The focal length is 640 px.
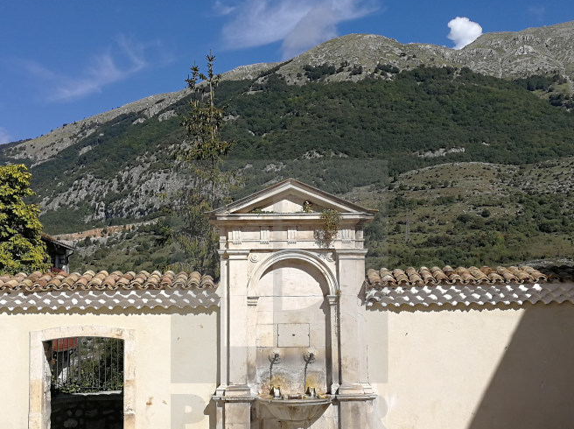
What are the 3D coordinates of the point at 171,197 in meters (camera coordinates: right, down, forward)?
(-2.78, -0.40, 15.40)

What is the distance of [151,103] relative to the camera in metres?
60.5

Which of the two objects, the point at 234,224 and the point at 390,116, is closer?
the point at 234,224

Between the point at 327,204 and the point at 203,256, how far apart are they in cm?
606

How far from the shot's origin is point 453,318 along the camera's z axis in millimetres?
9394

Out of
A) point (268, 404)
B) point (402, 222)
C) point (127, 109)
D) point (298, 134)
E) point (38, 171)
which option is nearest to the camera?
point (268, 404)

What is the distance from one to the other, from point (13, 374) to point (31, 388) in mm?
337

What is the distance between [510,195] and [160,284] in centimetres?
2496

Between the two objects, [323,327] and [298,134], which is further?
[298,134]

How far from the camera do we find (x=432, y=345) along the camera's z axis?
30.6 feet

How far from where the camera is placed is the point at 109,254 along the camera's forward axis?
24.8m

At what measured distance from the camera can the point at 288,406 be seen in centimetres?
860

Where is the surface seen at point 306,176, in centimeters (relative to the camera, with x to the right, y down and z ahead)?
(45, -87, 1476)

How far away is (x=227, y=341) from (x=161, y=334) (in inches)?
39.0

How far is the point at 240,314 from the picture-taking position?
9.18m

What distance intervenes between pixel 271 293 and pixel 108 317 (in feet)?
7.90

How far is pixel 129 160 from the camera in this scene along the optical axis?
37832 millimetres

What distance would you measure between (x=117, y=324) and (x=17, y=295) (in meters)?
1.48

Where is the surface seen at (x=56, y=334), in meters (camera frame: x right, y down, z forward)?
(-3.35, 1.75, 9.12)

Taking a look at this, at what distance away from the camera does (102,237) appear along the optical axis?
28.2 meters

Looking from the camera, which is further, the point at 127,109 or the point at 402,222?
the point at 127,109

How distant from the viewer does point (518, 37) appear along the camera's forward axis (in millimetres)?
69368

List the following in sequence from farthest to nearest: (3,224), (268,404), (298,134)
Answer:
(298,134) > (3,224) > (268,404)
